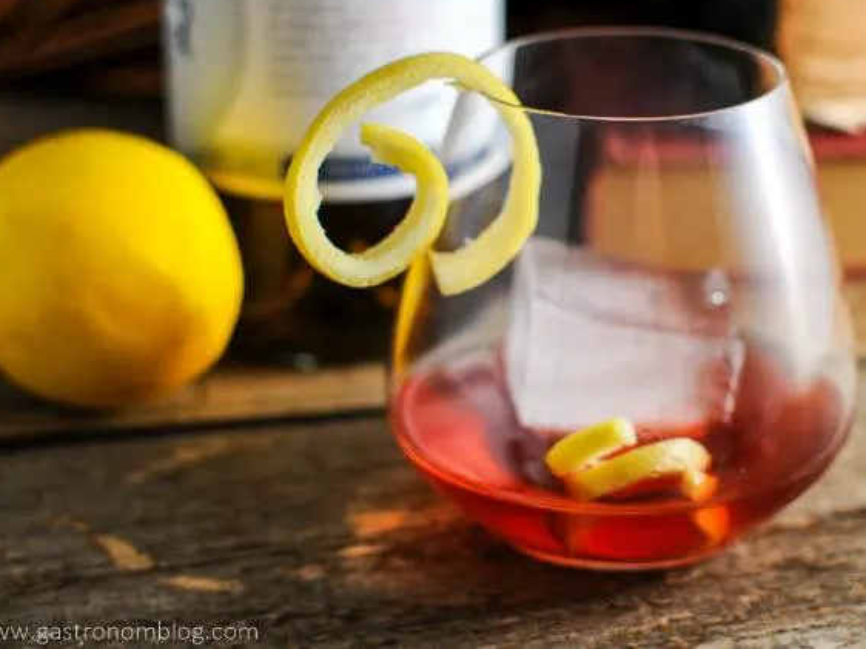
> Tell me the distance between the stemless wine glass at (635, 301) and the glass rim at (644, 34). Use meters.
0.060 meters
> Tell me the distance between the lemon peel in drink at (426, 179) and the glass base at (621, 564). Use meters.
0.088 meters
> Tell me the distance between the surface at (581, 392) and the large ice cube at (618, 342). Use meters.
0.022 meters
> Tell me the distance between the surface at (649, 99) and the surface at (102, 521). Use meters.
0.155 meters
